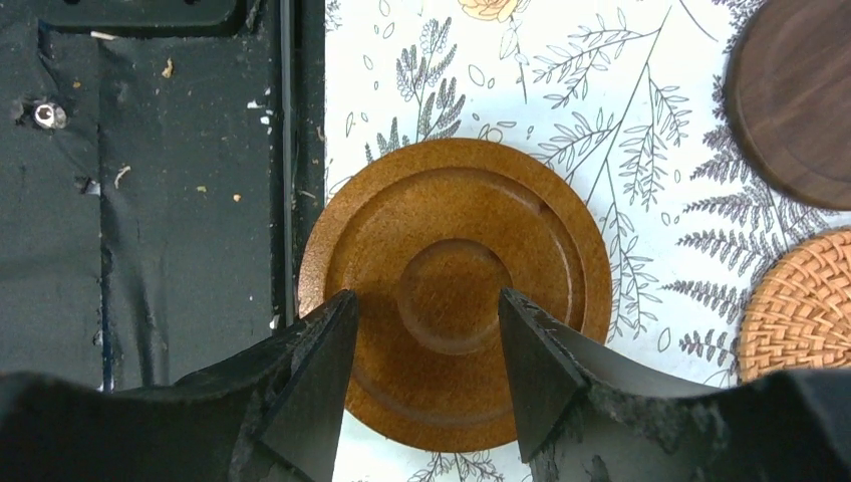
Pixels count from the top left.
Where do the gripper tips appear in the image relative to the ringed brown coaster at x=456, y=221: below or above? below
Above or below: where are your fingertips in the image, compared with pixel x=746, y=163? below
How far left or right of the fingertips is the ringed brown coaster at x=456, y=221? right: 1.0 centimeters
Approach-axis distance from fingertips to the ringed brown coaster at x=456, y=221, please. approximately 2.4 centimeters
